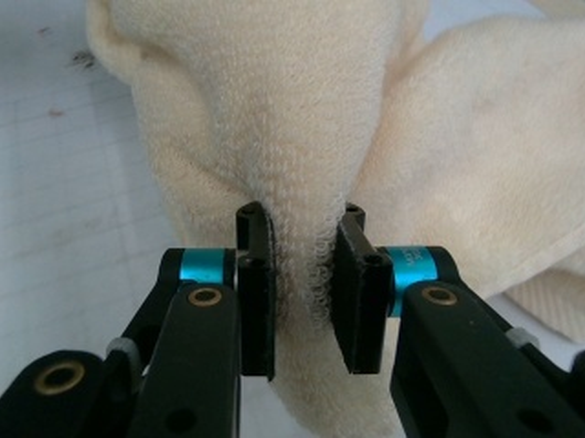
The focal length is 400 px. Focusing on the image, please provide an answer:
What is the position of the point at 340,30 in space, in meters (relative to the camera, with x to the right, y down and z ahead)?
(0.014, -0.057, 0.121)

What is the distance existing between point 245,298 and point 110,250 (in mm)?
135

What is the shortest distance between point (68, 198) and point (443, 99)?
0.185 meters

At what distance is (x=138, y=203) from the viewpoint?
203 mm

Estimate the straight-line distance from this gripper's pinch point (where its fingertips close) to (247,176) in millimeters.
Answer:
26

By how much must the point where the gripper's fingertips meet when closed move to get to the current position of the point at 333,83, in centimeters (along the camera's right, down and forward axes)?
(1.3, -4.5, 0.3)

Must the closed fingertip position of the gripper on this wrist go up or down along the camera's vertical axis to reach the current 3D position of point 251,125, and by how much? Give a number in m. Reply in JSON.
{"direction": "up", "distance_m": 0.035}

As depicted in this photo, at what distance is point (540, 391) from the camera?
0.052 m

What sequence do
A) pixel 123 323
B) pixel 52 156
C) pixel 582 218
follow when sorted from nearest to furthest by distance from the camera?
pixel 582 218, pixel 123 323, pixel 52 156

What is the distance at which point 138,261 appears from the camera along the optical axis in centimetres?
18.5

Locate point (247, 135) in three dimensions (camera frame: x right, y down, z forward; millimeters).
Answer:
(-14, -25, 121)

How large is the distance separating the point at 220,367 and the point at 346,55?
0.098 metres

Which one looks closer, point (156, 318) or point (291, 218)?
point (156, 318)

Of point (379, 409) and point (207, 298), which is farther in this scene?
point (379, 409)

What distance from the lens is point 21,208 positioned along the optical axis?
0.197 metres

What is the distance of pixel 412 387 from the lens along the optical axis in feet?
0.231

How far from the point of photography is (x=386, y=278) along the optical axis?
0.261 feet

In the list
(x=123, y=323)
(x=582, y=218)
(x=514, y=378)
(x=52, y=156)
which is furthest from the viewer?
(x=52, y=156)

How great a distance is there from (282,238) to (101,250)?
0.124 meters

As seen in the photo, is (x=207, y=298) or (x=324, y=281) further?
(x=324, y=281)

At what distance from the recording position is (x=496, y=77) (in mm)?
158

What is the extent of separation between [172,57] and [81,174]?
0.329 feet

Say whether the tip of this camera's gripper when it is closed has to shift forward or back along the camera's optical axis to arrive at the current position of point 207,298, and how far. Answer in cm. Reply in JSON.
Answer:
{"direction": "back", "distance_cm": 4.2}

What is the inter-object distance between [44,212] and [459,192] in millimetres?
198

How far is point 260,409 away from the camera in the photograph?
0.506 feet

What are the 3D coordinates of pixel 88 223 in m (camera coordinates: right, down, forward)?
(-0.105, 0.002, 0.195)

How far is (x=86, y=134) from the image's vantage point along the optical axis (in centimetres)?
22.8
